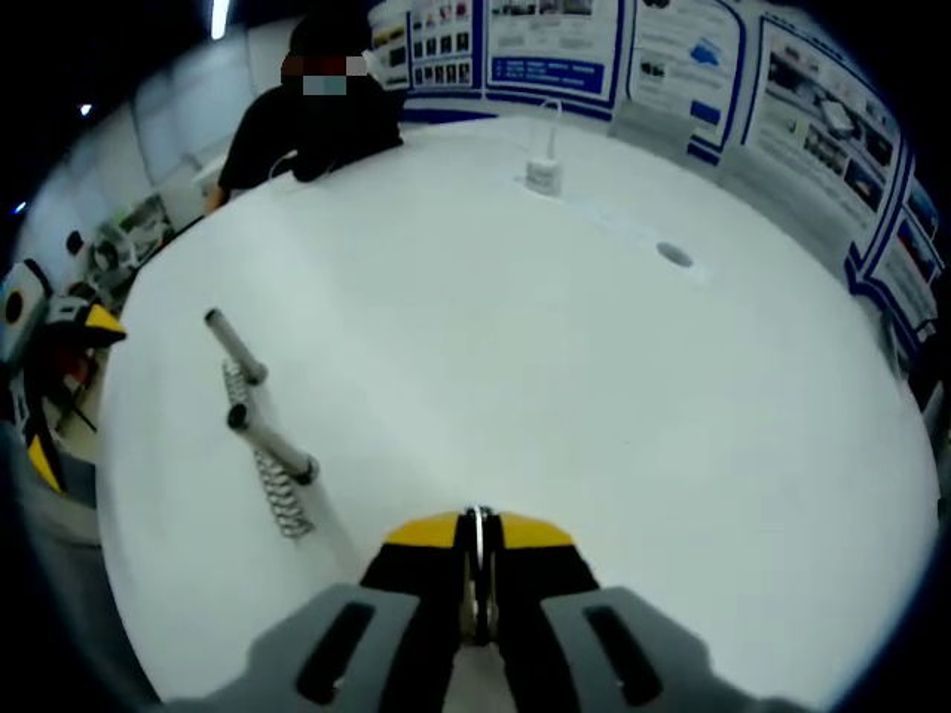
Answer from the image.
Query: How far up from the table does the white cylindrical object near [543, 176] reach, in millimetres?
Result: 42
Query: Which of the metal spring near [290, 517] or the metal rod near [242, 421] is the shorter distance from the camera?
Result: metal rod
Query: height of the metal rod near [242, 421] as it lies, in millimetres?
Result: 58
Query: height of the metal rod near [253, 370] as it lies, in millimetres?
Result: 57
